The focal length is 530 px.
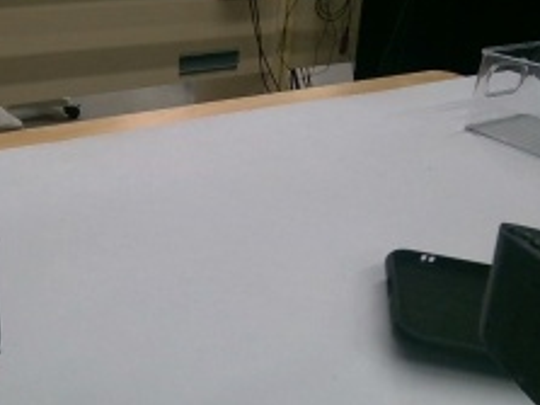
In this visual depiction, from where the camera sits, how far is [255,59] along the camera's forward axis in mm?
1756

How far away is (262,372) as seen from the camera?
230mm

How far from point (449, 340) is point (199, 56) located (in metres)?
1.511

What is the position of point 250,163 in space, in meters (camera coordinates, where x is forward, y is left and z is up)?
(0.423, 0.017, 0.031)

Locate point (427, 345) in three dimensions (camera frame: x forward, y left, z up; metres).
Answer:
(0.253, -0.070, -0.066)

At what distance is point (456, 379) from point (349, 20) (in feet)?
5.883

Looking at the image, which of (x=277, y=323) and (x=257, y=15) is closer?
(x=277, y=323)

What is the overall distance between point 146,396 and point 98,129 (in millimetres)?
362

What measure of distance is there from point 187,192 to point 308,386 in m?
0.183

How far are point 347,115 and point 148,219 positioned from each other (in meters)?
0.276

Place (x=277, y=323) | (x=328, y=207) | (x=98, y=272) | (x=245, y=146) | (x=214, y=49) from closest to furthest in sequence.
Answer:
(x=277, y=323), (x=98, y=272), (x=328, y=207), (x=245, y=146), (x=214, y=49)

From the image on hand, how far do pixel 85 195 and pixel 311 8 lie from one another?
5.242ft

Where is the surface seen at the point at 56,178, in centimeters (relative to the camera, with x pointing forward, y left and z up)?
(37.2, 15.8, 1.8)

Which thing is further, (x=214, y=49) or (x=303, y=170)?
(x=214, y=49)

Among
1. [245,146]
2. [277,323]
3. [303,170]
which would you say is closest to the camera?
[277,323]

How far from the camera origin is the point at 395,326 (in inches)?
10.22

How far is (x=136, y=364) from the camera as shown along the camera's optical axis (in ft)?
0.736

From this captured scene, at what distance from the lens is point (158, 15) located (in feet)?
4.927

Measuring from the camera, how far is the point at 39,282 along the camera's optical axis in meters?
0.266

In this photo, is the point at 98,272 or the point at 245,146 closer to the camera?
the point at 98,272

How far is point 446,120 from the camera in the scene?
0.552 m

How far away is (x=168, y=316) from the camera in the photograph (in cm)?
25.4

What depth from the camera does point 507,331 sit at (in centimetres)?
9.3
